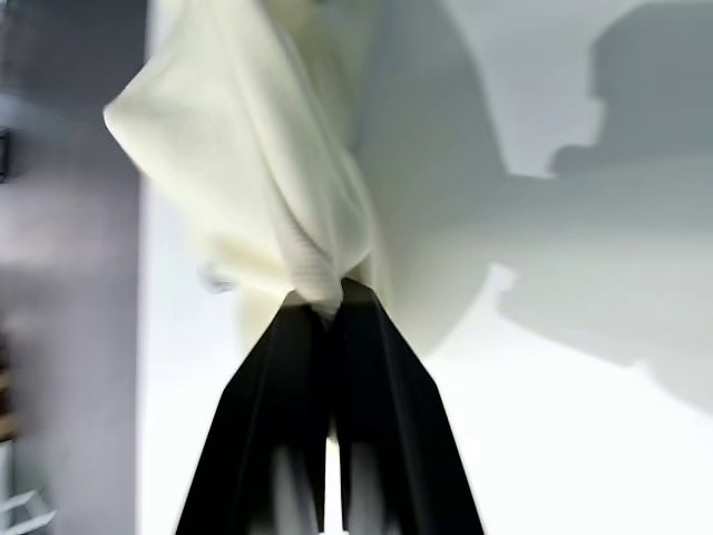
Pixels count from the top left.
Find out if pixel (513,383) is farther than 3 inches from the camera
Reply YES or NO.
YES.
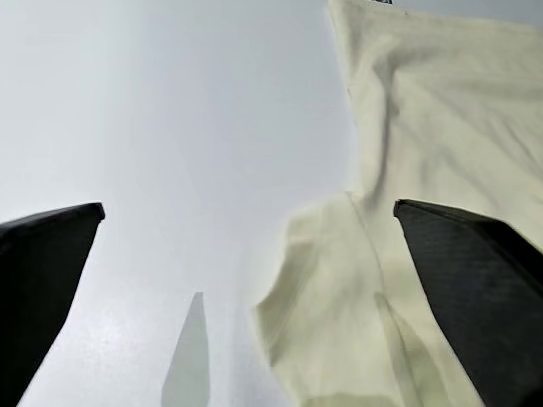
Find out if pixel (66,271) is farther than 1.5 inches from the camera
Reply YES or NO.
YES.
